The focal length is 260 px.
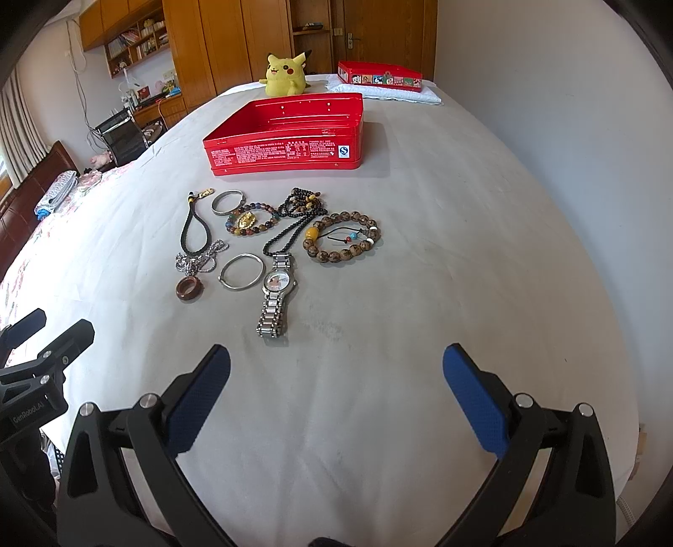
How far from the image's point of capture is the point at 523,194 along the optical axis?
33.4cm

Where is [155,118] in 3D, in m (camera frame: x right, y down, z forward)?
(-1.850, -1.593, 1.753)

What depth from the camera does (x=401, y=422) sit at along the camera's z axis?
0.162 m

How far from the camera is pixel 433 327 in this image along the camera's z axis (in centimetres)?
20.8

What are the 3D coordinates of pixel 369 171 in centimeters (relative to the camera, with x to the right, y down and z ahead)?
(4.7, -15.2, 35.4)

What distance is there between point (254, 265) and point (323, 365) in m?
0.128

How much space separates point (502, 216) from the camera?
295 mm

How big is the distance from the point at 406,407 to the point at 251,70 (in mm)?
2458

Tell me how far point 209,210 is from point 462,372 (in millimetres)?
353

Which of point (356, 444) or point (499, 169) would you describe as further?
point (499, 169)

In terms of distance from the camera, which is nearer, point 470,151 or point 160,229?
point 160,229

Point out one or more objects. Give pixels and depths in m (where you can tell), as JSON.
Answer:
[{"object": "brown ring", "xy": [190, 290]}, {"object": "brown bead bracelet", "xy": [343, 242]}, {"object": "chain", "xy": [200, 261]}, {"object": "black cord", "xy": [194, 232]}, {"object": "silver watch", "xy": [276, 297], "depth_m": 0.225}, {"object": "open red tin box", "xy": [286, 150], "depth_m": 0.339}]

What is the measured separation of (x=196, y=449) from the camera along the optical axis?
14.7 cm

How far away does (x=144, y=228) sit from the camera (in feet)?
1.027

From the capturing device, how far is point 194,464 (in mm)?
138

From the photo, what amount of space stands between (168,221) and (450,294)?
1.251 feet

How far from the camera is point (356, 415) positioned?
16.8cm

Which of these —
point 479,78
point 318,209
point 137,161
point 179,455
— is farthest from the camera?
point 479,78
